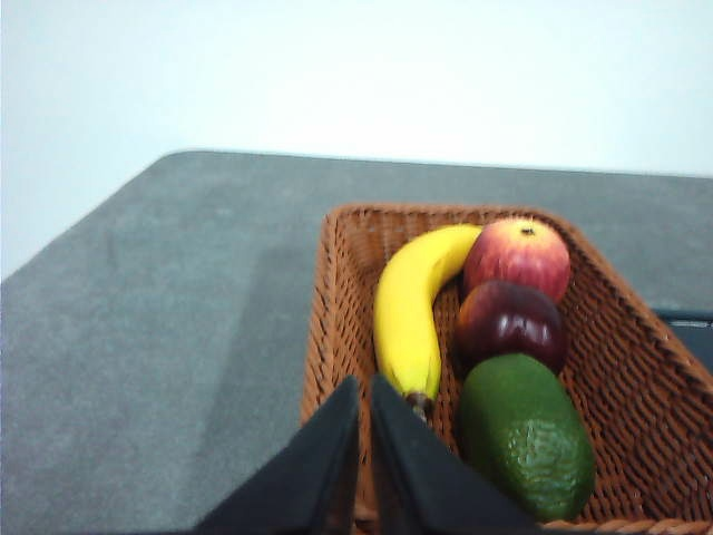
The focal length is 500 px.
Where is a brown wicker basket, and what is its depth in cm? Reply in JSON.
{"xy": [624, 323], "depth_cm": 29.9}
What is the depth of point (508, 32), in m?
0.647
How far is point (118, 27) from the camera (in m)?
0.646
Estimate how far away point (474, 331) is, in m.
0.290
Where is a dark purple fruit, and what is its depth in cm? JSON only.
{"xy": [511, 321], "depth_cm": 28.1}
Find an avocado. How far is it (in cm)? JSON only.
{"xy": [526, 433], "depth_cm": 21.6}
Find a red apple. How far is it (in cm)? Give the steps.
Pixel: (518, 256)
Edge pixels: (471, 251), (570, 264)
Size in pixels = √((570 - 471)² + (264 - 251)²) = 100 px
Physical size ≈ 6.6 cm
Depth = focal length × physical size / size in pixels = 500 × 6.6 / 100 = 33.0 cm
